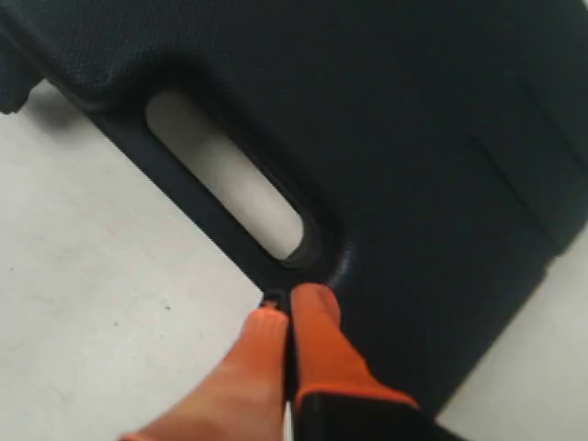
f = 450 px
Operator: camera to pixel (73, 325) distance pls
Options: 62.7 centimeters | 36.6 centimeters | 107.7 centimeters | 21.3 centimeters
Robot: 21.3 centimeters
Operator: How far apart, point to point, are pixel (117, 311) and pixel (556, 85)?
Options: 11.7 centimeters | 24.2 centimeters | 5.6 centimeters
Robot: 24.2 centimeters
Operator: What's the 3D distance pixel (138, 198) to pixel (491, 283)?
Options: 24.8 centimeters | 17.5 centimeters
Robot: 17.5 centimeters
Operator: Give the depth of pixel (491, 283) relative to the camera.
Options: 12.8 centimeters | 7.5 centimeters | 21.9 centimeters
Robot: 21.9 centimeters
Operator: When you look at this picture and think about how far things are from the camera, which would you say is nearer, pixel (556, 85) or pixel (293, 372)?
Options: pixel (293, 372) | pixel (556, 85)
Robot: pixel (293, 372)
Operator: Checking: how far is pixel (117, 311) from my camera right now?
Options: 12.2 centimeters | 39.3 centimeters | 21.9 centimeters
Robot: 21.9 centimeters
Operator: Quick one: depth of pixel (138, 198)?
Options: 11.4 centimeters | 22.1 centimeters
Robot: 22.1 centimeters
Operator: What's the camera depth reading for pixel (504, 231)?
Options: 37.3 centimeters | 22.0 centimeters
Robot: 22.0 centimeters
